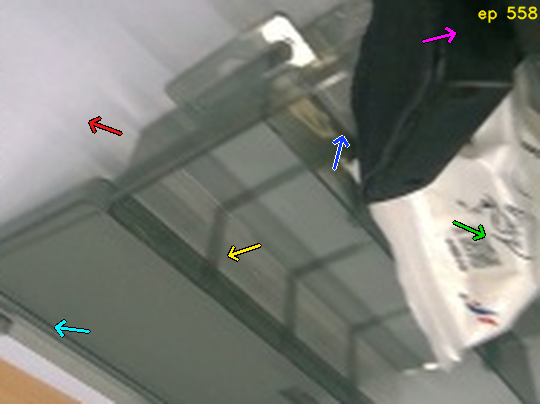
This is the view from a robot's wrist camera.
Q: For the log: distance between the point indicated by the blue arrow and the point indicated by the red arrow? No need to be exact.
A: 0.09 m
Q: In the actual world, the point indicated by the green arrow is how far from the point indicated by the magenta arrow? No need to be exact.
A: 0.14 m
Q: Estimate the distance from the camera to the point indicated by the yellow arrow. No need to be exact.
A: 0.25 m
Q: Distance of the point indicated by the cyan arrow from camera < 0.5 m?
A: yep
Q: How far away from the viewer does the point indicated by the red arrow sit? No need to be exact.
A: 0.23 m
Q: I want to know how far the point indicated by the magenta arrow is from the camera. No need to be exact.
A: 0.07 m
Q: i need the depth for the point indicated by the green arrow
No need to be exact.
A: 0.20 m
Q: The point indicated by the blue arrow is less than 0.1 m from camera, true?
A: nope
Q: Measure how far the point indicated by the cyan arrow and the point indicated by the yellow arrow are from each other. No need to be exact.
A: 0.13 m
